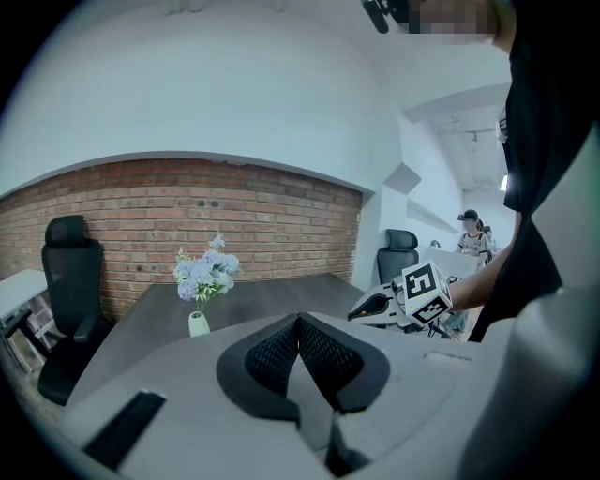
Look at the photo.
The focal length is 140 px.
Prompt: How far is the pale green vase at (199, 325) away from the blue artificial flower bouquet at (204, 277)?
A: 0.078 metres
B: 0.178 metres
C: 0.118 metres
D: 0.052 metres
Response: B

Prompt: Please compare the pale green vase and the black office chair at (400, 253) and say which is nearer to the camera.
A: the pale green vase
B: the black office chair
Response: A

